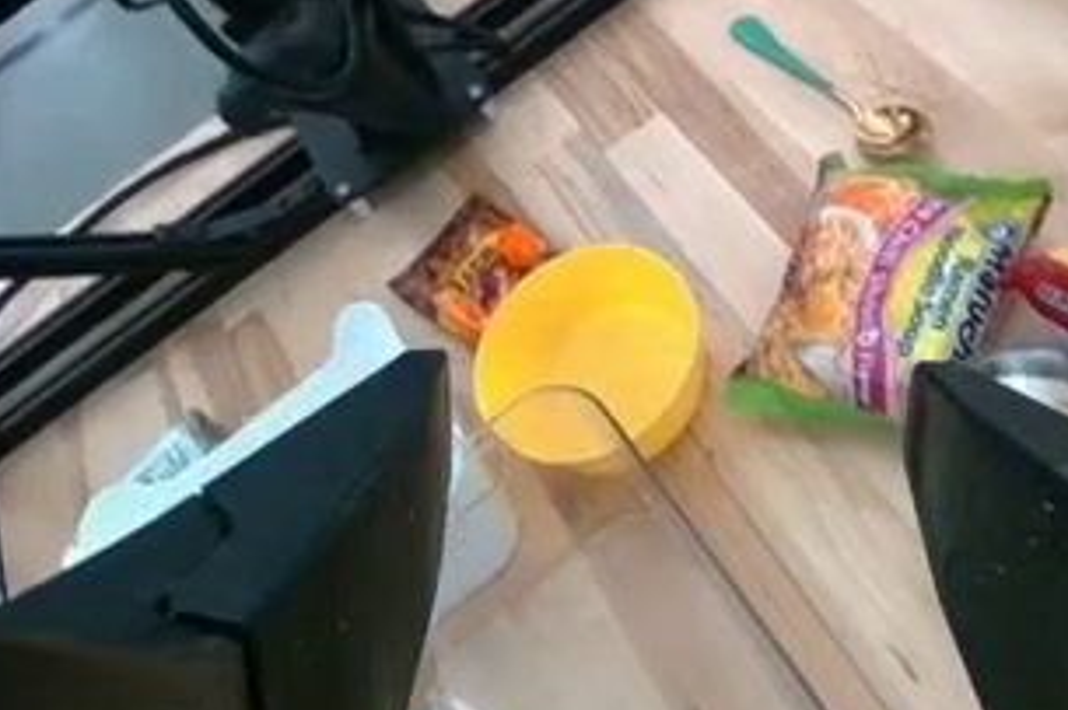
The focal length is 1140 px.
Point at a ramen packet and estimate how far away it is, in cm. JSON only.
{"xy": [915, 229], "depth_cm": 52.7}
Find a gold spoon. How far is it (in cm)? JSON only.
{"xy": [894, 124], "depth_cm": 60.3}
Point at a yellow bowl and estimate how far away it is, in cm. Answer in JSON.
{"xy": [597, 327], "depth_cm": 59.3}
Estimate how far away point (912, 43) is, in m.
0.647
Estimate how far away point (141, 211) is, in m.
0.847
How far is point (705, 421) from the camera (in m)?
0.562
